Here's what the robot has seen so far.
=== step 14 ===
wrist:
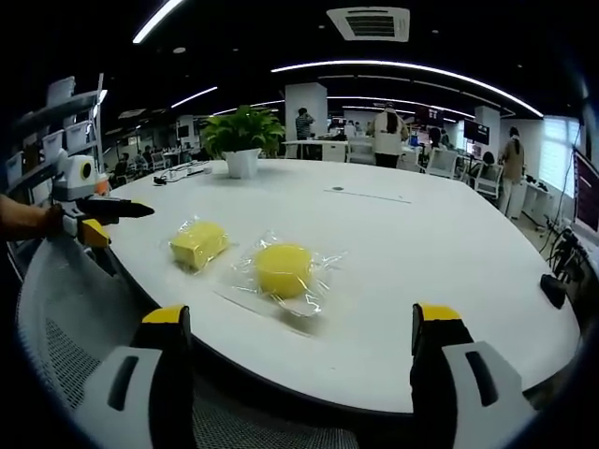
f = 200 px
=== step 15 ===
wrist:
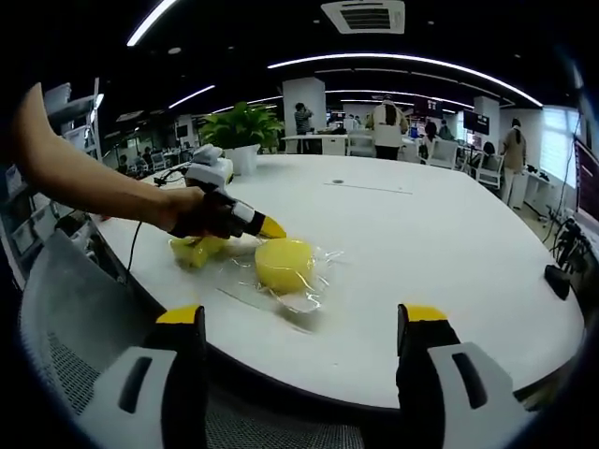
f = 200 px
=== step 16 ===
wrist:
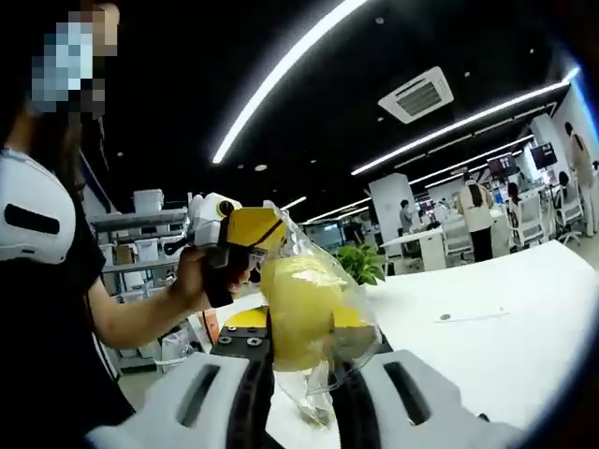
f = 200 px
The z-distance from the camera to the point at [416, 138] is 3234 mm.
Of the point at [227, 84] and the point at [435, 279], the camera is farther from the point at [227, 84].
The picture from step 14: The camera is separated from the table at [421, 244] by 335 mm.
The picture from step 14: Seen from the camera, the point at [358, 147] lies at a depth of 2916 mm.
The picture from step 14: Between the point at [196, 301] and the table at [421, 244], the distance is 399 mm.
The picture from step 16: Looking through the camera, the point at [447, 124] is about 2617 mm away.
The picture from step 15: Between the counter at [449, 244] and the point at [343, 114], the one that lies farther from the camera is the point at [343, 114].
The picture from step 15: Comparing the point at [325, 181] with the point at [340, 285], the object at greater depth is the point at [325, 181].
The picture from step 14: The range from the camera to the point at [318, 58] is 3067 mm.
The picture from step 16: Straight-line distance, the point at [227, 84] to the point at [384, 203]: 5285 mm.
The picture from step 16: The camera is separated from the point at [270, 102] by 2004 mm.
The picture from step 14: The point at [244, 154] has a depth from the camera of 767 mm.
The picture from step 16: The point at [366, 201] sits 6018 mm from the camera.
